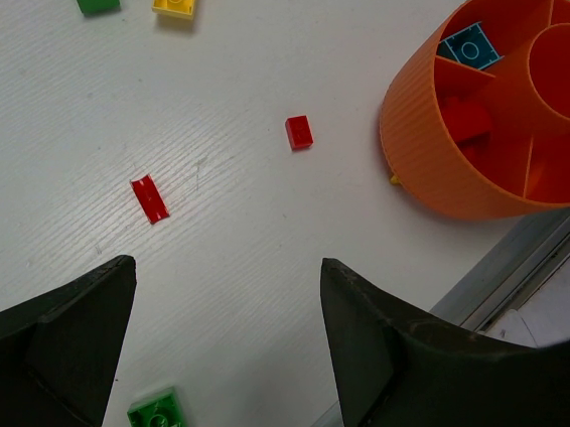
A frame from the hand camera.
**From the camera's viewpoint, should the small red brick located at (298,132) be moved right or left to close the sideways gap to the green brick located at (158,422)?**
left

**Were the photo printed and hung upside down on a wall, which of the green brick located at (158,422) or the small red brick located at (298,132) would be seen nearer the ceiling?**
the green brick

**Coming at the small red brick located at (298,132) from the side opposite the green brick located at (158,422): is that the right or left in the camera image?**
right

**If the photo were a map with north at the top, would the small red brick located at (298,132) be north of the green brick located at (158,422)?**
yes

